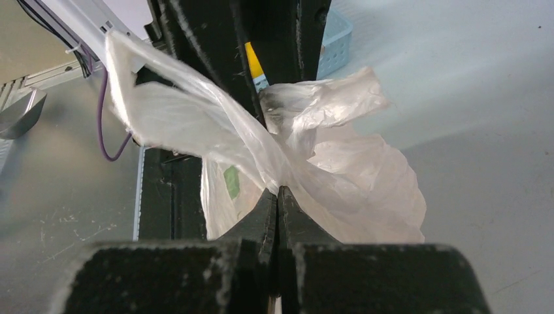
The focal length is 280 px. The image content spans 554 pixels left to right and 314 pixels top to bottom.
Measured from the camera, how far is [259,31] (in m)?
0.15

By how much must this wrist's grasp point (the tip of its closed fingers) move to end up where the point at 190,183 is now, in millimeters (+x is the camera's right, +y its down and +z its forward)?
(-150, 26, 327)

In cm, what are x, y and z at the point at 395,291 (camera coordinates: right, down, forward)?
(1.3, 1.5, 3.1)

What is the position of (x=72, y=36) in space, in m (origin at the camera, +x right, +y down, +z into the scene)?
(-0.503, -0.296, 0.674)

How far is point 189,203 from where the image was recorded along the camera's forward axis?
18.05 inches

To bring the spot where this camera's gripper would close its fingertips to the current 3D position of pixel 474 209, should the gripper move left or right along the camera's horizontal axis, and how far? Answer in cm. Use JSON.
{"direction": "right", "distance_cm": 25.4}

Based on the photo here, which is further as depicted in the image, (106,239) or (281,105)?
(106,239)

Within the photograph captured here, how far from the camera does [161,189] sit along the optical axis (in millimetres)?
482

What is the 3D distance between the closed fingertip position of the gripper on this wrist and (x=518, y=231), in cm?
35.6

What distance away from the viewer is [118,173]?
52.7 cm

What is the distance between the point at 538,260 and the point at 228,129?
0.40 m

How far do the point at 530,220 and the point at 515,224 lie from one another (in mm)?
17

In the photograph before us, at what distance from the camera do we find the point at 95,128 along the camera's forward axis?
1.989ft

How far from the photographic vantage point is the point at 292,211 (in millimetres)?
103

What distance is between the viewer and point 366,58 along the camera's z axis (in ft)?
1.74

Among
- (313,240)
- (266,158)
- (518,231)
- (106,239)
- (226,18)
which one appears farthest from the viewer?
(106,239)

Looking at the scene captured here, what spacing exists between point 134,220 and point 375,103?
46.7 cm

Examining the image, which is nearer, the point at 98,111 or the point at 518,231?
the point at 518,231

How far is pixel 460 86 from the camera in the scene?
0.46 metres

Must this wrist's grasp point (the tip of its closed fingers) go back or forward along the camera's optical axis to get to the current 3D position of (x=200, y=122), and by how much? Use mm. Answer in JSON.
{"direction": "back", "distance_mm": 29}

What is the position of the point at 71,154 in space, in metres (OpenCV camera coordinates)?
(-0.435, -0.007, 0.582)

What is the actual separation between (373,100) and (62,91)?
0.84m

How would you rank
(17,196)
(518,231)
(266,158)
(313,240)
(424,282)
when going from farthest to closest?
1. (17,196)
2. (518,231)
3. (266,158)
4. (313,240)
5. (424,282)

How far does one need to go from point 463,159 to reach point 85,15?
0.54 metres

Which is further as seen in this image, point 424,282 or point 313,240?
point 313,240

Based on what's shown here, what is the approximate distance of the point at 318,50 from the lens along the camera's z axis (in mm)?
135

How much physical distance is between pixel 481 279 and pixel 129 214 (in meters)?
0.51
